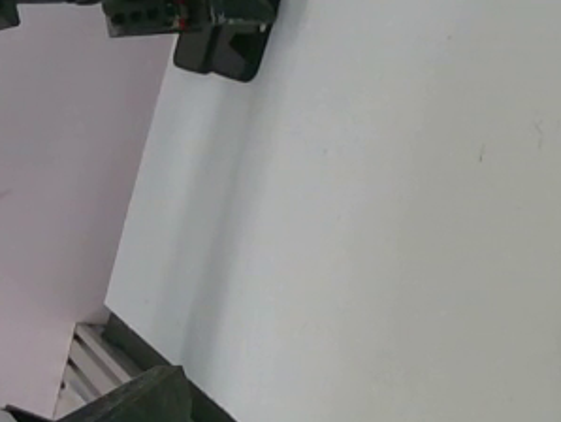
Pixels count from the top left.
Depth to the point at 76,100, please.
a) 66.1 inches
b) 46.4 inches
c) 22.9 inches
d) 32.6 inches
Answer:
d
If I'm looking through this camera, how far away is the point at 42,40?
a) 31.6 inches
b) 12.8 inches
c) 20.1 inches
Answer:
a
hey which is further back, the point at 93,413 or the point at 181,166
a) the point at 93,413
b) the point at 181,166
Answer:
b
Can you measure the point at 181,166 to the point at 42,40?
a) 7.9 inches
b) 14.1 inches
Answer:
a
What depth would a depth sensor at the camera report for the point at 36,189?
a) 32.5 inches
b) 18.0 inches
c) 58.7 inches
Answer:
a
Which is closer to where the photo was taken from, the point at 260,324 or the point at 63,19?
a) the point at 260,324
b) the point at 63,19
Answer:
a
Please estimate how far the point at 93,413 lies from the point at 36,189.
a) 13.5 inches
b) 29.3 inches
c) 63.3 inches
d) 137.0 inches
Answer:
b
